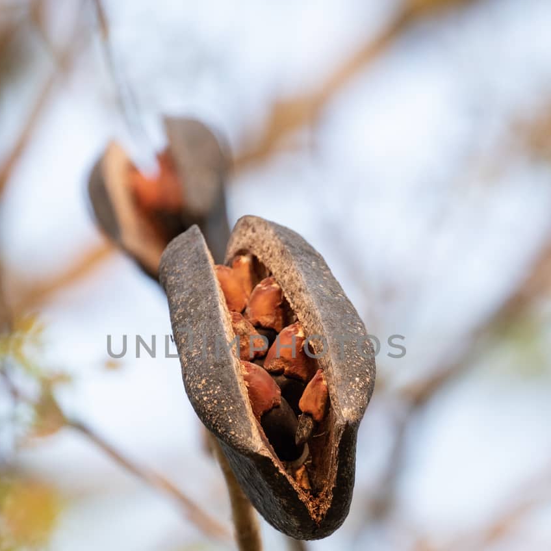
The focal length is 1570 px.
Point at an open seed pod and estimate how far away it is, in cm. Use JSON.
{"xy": [260, 397], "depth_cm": 39.9}
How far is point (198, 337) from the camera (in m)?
0.397
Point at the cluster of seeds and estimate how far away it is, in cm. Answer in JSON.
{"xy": [275, 365], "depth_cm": 40.8}
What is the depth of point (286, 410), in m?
0.402
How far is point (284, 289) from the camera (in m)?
0.416
